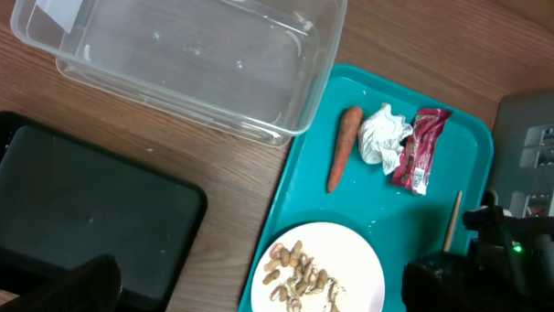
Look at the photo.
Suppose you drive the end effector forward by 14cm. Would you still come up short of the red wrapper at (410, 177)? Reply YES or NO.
YES.
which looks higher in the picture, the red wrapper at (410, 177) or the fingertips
In the picture, the red wrapper at (410, 177) appears higher than the fingertips.
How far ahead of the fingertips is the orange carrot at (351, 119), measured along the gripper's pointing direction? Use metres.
Only counting the approach direction, the orange carrot at (351, 119) is forward of the fingertip plane by 0.325m.
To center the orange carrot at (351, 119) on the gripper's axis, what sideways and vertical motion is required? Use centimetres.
To line the gripper up with the orange carrot at (351, 119) in its own frame, it should move 12.3cm to the right and 5.1cm down.
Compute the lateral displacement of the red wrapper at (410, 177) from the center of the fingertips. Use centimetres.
Relative to the jaws, the side-to-side position of the red wrapper at (410, 177) is 21.1cm to the right.
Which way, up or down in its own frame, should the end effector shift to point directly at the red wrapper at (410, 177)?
To aim directly at the red wrapper at (410, 177), the end effector must shift, in its own frame, down.
